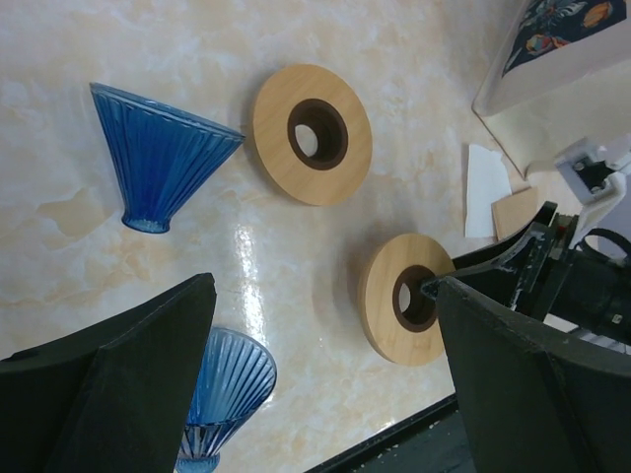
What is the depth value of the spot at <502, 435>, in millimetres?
93 millimetres from the camera.
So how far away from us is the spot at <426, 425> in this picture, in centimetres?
42.6 centimetres from the camera.
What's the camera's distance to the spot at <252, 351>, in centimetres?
I'd estimate 28.4 centimetres.
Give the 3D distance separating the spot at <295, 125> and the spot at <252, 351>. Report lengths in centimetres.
I get 18.1 centimetres.
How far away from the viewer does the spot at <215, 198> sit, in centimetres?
The camera is 30.2 centimetres from the spot at <215, 198>.
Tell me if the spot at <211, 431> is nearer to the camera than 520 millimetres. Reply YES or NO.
YES
